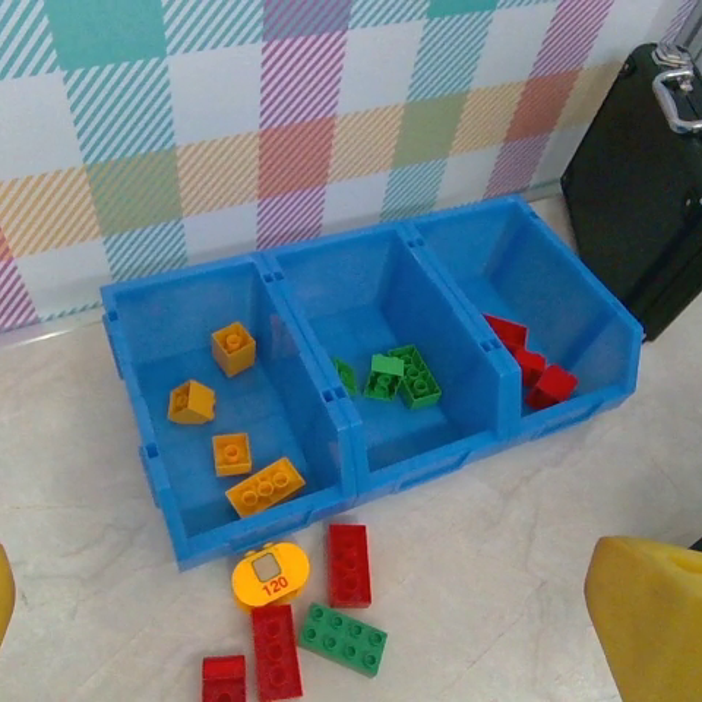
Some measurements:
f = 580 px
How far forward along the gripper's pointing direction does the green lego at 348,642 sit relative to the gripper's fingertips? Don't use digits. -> Two hundred thirty millimetres
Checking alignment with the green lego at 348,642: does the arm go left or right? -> Right
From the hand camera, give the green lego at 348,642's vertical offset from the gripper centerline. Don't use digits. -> Down by three hundred twenty-two millimetres
